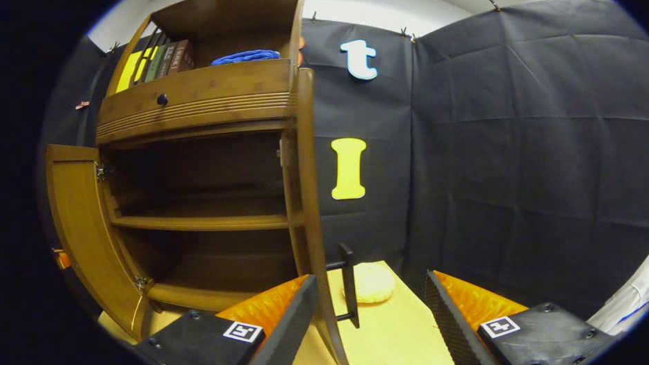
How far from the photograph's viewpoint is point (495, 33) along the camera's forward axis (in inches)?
19.49

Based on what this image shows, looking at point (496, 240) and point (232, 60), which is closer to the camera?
point (232, 60)

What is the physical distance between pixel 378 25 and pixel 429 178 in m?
1.079

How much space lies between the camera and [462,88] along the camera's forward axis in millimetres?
745

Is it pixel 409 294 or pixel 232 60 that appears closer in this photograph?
pixel 232 60

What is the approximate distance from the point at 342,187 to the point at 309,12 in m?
1.110

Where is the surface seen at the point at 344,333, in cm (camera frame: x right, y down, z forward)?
(3.0, 46.7, 47.5)

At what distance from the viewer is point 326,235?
1054 millimetres

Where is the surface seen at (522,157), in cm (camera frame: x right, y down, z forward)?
(66.4, -9.5, 52.8)

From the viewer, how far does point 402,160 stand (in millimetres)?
1097

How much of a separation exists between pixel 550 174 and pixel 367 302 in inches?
29.41

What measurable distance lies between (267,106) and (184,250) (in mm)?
726

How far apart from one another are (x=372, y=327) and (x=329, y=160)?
2.535ft

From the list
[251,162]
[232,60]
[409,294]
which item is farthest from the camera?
[251,162]

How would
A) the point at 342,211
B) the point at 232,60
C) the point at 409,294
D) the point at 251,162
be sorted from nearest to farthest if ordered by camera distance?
the point at 232,60 < the point at 409,294 < the point at 251,162 < the point at 342,211

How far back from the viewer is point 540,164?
18.12 inches

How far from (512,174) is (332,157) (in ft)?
2.485

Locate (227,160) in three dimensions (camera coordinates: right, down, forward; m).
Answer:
(-0.340, -0.080, 0.717)

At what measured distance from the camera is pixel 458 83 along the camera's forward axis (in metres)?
0.759

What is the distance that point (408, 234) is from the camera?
45.75 inches

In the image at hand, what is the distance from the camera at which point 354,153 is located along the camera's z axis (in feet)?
3.356

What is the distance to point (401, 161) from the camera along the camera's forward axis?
1095mm

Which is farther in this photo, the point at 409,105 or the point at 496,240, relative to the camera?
the point at 409,105
